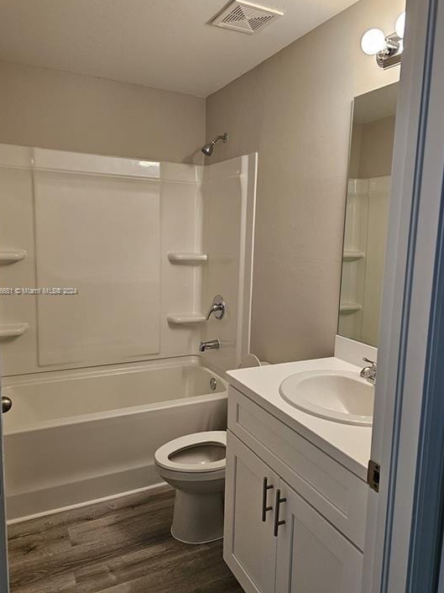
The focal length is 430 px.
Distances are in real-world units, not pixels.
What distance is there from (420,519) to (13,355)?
2632mm

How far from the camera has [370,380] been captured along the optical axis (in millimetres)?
1658

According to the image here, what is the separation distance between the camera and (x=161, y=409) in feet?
8.22

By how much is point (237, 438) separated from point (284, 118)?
5.45ft

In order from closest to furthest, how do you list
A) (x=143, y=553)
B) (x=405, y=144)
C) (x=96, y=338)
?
1. (x=405, y=144)
2. (x=143, y=553)
3. (x=96, y=338)

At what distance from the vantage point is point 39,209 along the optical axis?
2764 mm

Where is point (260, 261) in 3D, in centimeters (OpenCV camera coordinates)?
(23, -21, 259)

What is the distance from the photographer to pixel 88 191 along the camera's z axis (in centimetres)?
290

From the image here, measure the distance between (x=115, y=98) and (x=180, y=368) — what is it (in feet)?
6.50

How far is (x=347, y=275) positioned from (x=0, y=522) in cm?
161

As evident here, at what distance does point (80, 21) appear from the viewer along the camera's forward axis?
6.86 ft

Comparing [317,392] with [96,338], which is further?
[96,338]

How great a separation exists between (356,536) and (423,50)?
109cm

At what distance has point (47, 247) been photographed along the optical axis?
111 inches

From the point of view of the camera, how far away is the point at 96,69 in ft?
8.98

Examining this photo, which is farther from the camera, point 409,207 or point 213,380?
point 213,380

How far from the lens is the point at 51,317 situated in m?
2.89

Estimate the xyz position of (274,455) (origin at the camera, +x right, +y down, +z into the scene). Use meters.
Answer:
(0.17, 0.53, 1.46)

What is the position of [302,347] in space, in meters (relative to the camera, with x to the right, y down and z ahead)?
(0.42, 0.27, 2.26)

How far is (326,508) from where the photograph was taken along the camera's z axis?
1210 millimetres

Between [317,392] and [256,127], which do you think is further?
[256,127]

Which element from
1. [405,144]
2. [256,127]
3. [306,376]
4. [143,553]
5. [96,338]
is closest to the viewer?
[405,144]

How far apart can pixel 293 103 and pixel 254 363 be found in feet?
4.54
